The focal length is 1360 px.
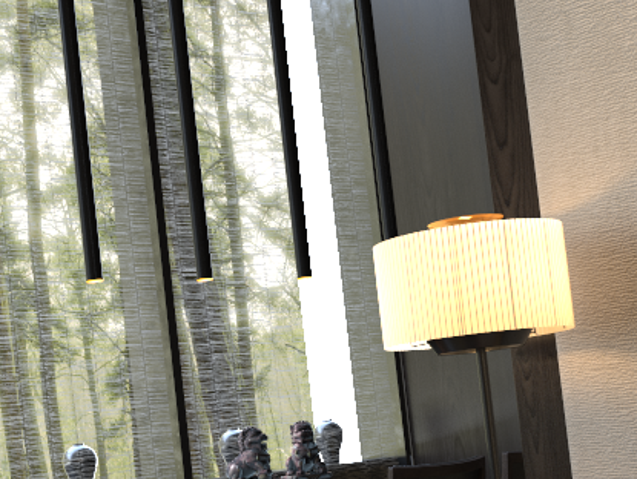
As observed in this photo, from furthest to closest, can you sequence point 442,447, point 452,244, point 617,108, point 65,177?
1. point 442,447
2. point 65,177
3. point 617,108
4. point 452,244

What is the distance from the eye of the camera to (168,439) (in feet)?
21.0

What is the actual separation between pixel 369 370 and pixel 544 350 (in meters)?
4.57

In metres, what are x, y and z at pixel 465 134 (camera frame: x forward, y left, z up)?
(7.13, -0.74, 0.52)

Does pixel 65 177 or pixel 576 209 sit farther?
pixel 65 177

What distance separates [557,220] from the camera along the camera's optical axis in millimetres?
2721

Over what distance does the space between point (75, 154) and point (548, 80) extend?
2.26 metres

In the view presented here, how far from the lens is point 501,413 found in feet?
22.7

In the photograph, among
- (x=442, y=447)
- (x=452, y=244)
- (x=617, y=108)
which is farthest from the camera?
(x=442, y=447)

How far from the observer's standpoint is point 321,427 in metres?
7.02

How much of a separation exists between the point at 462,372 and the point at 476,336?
4475mm

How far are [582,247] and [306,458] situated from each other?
224cm

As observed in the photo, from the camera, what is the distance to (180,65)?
17.1ft

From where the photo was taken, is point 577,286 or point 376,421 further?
point 376,421

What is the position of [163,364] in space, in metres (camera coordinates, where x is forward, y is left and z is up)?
(6.42, 0.74, -0.59)

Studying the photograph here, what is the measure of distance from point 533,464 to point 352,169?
4629 mm

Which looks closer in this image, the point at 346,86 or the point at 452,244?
the point at 452,244

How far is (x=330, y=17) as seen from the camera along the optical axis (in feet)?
25.6

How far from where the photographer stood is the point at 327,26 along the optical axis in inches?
299

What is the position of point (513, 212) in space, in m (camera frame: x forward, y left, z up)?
(3.04, -0.42, 0.05)

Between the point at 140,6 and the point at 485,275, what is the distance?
4368mm

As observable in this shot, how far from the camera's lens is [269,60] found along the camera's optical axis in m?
25.3

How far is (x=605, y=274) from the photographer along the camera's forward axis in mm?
2879
